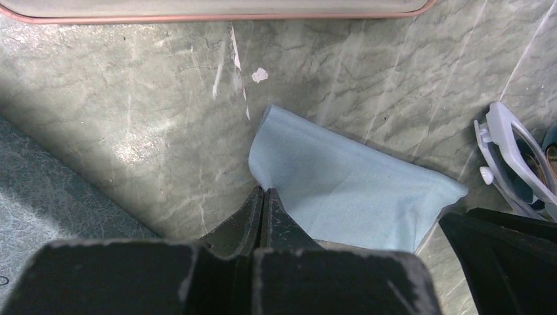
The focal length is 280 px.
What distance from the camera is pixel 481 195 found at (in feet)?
0.627

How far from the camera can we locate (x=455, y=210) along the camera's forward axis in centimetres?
19.1

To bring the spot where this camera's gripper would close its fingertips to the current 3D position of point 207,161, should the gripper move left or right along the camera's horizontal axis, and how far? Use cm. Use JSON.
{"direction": "left", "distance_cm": 2.8}

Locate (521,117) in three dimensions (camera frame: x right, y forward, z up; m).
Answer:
(0.148, 0.170, 0.026)

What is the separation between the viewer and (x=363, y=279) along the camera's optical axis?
3.2 centimetres

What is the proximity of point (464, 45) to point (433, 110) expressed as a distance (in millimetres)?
35

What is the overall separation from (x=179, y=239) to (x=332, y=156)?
0.307ft

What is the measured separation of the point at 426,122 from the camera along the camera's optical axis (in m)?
0.157

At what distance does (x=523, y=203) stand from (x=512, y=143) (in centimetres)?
6.9

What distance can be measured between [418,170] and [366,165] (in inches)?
1.38

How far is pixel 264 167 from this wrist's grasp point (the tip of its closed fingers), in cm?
1.5

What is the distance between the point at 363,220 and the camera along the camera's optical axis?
6.92 inches

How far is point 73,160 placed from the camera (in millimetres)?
125

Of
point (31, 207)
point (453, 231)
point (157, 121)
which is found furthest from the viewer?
point (453, 231)

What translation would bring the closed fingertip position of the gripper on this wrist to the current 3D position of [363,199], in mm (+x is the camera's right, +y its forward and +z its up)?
(57, 19, -7)

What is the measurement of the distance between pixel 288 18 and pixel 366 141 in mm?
74

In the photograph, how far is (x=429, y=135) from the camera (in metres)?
0.161

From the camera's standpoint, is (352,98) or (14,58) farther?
(352,98)

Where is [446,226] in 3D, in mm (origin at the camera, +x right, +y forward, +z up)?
(108, 180, -43)

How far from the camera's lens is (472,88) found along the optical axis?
155 millimetres

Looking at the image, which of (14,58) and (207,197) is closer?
(14,58)

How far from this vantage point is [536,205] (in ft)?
0.599

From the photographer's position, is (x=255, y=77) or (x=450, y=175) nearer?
(x=255, y=77)

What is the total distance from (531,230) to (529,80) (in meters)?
0.084

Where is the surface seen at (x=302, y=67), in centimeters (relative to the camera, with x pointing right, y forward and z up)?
(1.1, 13.0, 4.2)

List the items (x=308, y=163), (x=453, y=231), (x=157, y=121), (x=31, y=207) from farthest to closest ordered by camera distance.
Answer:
(x=453, y=231), (x=308, y=163), (x=157, y=121), (x=31, y=207)

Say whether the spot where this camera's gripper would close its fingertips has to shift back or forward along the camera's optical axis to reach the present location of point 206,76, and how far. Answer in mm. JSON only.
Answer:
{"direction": "back", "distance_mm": 27}
